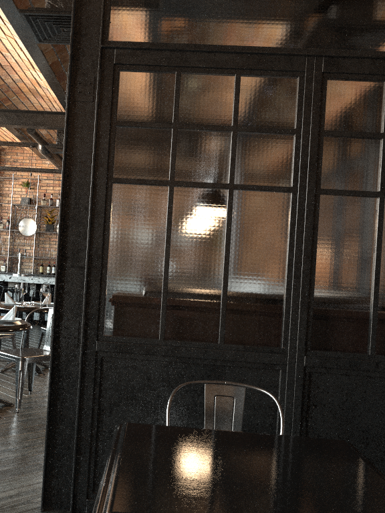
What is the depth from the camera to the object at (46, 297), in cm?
676.1
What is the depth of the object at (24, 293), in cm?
696.5
